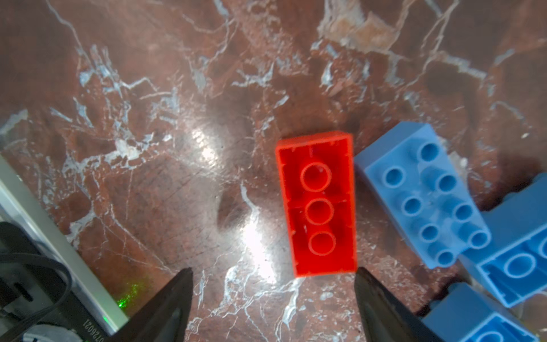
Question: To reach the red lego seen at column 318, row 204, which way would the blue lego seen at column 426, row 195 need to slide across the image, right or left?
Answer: Left

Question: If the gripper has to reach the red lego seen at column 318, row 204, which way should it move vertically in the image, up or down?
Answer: Up

